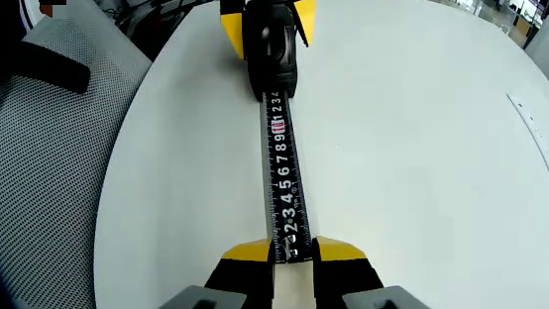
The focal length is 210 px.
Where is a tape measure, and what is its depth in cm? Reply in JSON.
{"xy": [281, 170], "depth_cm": 14.7}
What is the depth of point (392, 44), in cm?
26.3
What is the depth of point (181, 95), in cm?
21.9
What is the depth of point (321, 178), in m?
0.154
